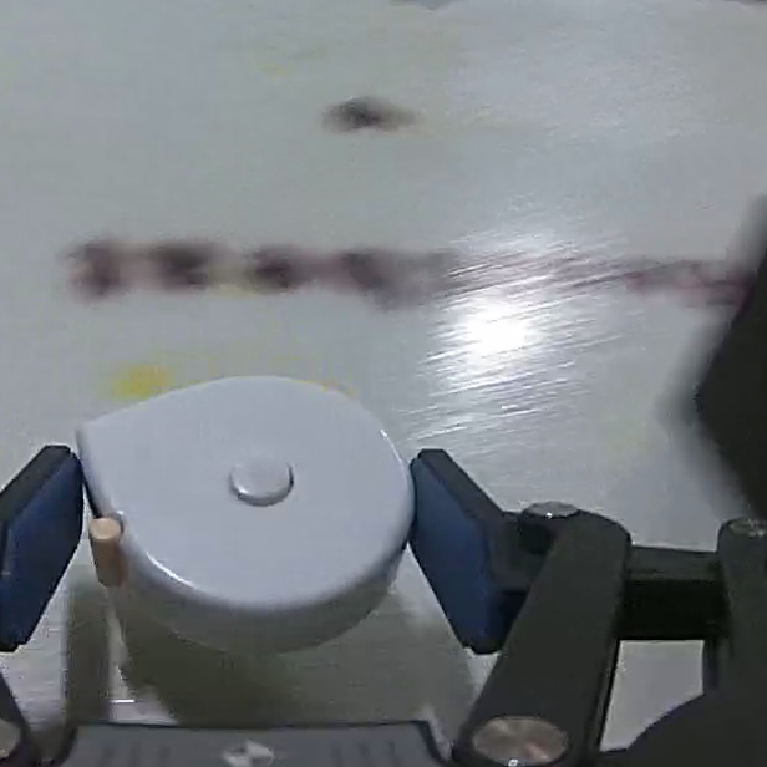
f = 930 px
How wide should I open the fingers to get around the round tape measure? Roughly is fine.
4 cm.
